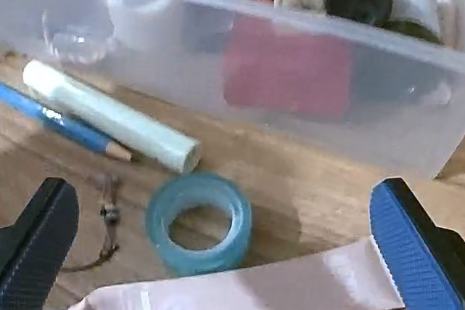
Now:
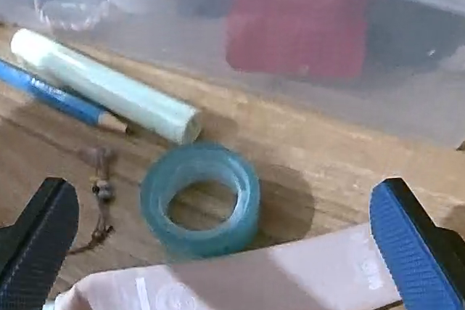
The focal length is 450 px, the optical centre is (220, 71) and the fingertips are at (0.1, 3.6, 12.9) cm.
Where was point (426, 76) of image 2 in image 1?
[409, 110]
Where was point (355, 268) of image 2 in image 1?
[340, 283]
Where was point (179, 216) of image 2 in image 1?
[179, 237]
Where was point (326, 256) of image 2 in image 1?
[313, 273]
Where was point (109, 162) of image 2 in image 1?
[115, 187]
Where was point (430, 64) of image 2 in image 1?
[412, 100]
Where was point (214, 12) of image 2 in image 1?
[213, 48]
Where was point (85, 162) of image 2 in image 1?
[94, 186]
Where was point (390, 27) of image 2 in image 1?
[372, 69]
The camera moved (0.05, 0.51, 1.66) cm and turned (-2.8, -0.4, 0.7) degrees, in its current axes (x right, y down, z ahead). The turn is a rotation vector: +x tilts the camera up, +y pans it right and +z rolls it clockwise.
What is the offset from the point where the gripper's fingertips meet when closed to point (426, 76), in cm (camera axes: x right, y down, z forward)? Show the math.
Same point in image 1: (409, 110)
Lens distortion: too large to triangulate
Depth ≈ 13.5 cm
Right of the camera ≈ 6.7 cm
Down from the camera ≈ 0.2 cm
From the fingertips = (right, down, depth) - fingertips = (6.7, 0.2, 13.5) - (0.1, 3.6, 12.9) = (6.6, -3.4, 0.6) cm
Is that point where the fingertips would close? no
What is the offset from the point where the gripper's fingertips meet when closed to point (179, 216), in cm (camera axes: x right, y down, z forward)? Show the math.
Same point in image 1: (179, 237)
Lens distortion: small
Without the rotation = (179, 237) rotated by (2.8, 0.4, -0.7) degrees = (185, 213)
Shift in x = 185 - 179 = 6 px, too small to triangulate
Depth ≈ 15.6 cm
Right of the camera ≈ -1.5 cm
Down from the camera ≈ 5.2 cm
From the fingertips = (right, down, depth) - fingertips = (-1.5, 5.2, 15.6) - (0.1, 3.6, 12.9) = (-1.6, 1.6, 2.7) cm
Is that point where the fingertips would close? no
